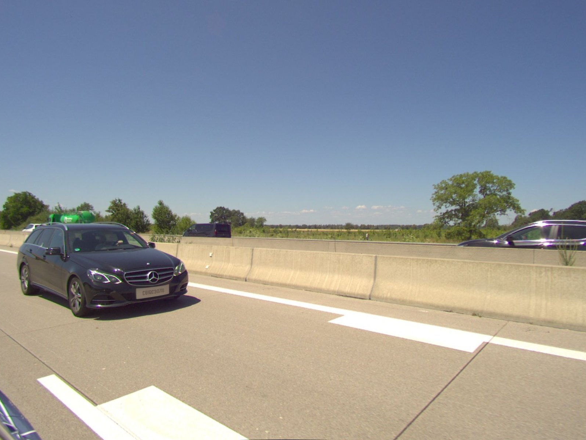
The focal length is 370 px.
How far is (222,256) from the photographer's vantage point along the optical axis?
398 inches

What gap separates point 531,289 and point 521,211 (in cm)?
5615

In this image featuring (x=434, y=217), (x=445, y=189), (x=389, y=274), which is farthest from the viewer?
(x=434, y=217)

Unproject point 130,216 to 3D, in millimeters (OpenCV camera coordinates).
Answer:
(-29464, -679, 66029)

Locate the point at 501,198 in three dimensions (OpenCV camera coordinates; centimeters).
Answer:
(3044, -303, 5370)

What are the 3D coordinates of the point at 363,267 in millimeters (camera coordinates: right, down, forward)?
(1390, 926, 7292)

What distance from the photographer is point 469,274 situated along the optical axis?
19.7ft

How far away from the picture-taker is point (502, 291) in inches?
221

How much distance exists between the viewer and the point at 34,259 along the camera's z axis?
25.8 feet

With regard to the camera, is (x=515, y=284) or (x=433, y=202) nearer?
(x=515, y=284)

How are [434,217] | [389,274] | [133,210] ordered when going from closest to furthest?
[389,274] < [434,217] < [133,210]

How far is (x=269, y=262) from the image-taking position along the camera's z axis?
351 inches

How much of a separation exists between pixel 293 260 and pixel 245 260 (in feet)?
5.16

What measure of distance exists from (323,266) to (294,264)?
2.72 ft

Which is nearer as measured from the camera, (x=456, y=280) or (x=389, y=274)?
(x=456, y=280)

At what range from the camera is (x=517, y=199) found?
5327 centimetres

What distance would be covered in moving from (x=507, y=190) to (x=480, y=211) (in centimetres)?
493

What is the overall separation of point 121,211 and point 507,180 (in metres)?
64.2

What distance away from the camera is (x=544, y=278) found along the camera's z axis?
5.36 m

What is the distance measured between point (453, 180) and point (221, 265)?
54685 millimetres

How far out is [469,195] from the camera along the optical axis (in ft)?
177

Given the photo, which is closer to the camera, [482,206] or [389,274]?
[389,274]

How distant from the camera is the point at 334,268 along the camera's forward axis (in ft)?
25.3
